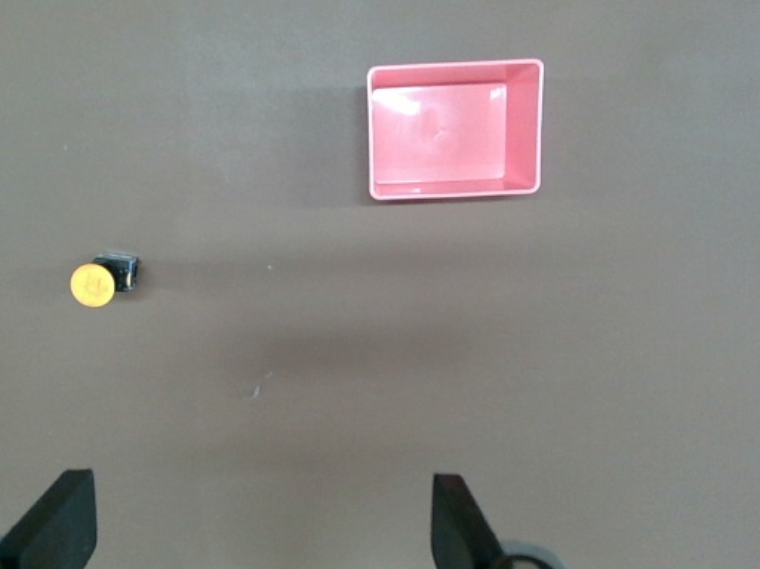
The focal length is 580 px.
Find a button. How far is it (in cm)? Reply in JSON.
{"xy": [95, 280], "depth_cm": 50.5}
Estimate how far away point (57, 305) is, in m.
0.591
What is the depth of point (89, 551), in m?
0.147
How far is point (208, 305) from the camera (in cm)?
58.7
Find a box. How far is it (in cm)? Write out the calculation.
Location: (451, 129)
Opposite edges: (367, 133), (540, 127)
Size in the image = sqrt((540 - 367)**2 + (133 - 127)**2) = 173 px
True size ~ 15.4 cm
Depth = focal length * true size / size in the image = 580 * 15.4 / 173 = 51.6 cm
